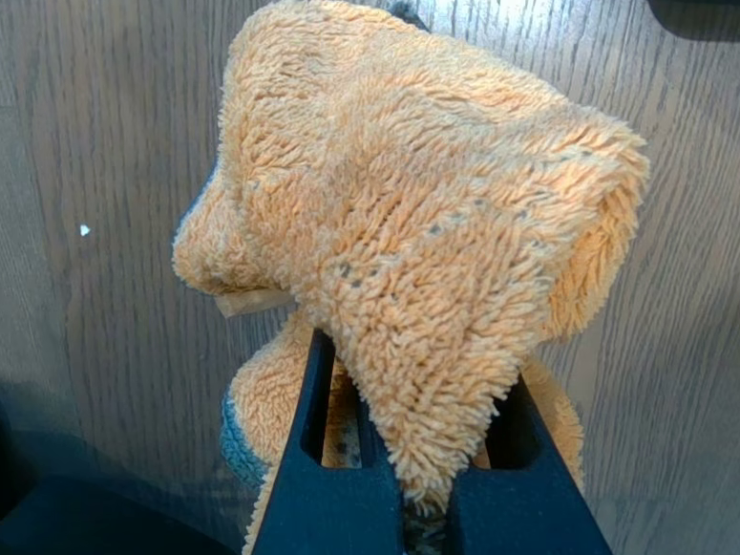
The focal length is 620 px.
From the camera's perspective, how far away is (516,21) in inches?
14.68

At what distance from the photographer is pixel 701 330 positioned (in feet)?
1.48

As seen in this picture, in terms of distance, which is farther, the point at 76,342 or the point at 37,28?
the point at 76,342

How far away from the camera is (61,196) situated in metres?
0.41

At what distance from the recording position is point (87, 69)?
38.2 cm

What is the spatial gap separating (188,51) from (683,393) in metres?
0.42

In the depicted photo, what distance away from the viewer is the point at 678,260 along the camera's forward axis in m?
0.43

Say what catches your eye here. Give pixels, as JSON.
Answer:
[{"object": "cloth", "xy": [414, 209]}]

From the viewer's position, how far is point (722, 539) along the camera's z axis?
52.8cm

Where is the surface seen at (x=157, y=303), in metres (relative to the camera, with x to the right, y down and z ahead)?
(-0.154, 0.019, 0.441)

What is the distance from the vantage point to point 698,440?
0.49 metres

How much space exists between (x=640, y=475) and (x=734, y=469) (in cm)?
7.5

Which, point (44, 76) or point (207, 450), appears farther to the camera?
point (207, 450)

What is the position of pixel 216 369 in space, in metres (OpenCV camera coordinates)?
(-0.116, 0.069, 0.460)

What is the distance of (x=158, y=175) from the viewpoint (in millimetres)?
406

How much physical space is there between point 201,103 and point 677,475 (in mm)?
456

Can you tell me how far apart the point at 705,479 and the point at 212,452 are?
39.8 cm
